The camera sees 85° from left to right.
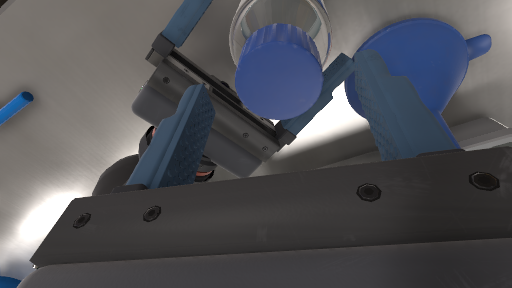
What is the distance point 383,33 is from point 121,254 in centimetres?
27.4

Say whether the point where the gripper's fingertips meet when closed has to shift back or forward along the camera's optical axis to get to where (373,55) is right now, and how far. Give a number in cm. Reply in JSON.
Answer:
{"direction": "back", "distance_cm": 2.3}

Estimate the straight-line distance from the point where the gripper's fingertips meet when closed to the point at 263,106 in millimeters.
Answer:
16

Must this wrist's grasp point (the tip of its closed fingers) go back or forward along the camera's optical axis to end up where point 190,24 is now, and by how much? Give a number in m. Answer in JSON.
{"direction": "forward", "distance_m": 0.042}

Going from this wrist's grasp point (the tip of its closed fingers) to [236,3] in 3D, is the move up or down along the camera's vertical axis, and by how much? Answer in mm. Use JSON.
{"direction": "up", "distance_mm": 97}

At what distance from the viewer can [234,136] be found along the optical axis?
0.222 meters

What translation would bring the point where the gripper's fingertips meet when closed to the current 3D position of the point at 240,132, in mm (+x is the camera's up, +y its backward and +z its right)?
(-22, -72, -24)

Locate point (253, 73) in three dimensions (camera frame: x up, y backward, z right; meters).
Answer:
(0.037, -0.147, -0.001)

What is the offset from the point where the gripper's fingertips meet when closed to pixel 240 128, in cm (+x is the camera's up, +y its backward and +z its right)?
(-1.9, -7.0, -2.4)

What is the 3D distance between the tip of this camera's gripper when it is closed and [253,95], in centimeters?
1.5

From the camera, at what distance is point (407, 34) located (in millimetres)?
248

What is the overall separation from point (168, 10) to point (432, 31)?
0.239 m

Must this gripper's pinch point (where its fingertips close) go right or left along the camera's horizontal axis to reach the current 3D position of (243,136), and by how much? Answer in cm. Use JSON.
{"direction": "left", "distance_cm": 2.2}

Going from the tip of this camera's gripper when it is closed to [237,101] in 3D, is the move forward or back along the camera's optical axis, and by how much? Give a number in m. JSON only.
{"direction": "forward", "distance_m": 0.098}

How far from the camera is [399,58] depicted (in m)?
0.247

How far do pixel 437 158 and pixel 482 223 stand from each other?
16mm

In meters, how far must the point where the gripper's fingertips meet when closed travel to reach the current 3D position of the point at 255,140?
0.083

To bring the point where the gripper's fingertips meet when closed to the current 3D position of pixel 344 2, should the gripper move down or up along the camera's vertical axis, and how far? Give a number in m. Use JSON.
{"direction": "up", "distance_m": 0.094}

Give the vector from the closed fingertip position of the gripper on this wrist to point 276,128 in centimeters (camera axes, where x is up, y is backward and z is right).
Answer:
(-1.7, -10.5, 0.7)

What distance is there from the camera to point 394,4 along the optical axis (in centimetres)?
24.8
